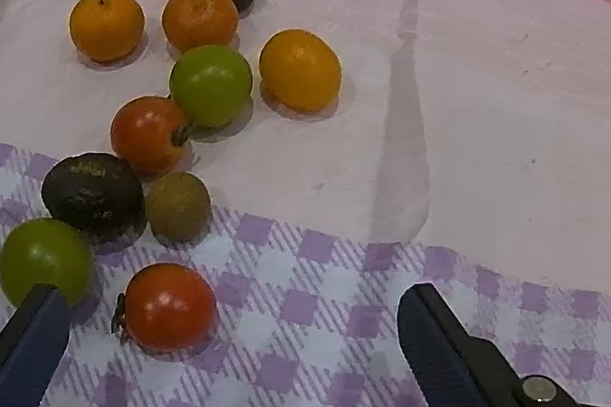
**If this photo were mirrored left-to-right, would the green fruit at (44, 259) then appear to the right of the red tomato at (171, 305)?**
yes

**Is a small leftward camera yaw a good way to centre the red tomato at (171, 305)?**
yes

